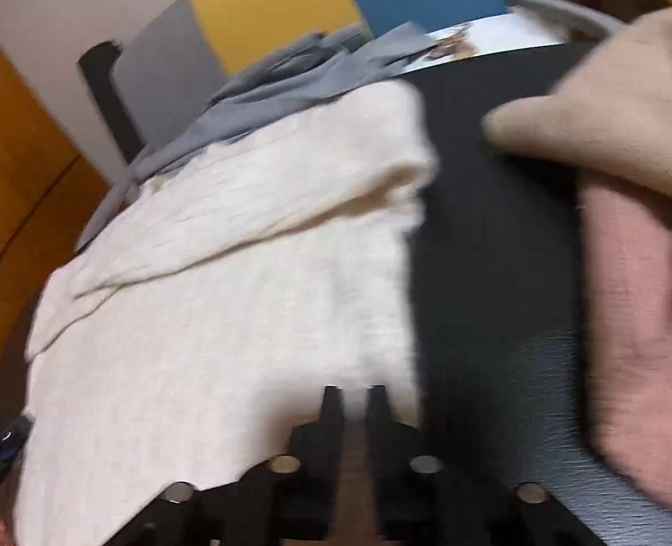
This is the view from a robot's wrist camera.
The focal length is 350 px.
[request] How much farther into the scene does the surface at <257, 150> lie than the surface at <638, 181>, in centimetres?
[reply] roughly 19.6 centimetres
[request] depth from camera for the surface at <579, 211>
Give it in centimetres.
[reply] roughly 15.6 centimetres
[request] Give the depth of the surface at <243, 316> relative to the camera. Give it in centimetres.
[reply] roughly 19.4 centimetres
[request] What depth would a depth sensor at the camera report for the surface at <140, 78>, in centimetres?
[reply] roughly 83.2 centimetres
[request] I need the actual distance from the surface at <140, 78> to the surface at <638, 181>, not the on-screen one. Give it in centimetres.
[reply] roughly 119.0 centimetres
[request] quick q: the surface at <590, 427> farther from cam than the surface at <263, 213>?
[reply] no
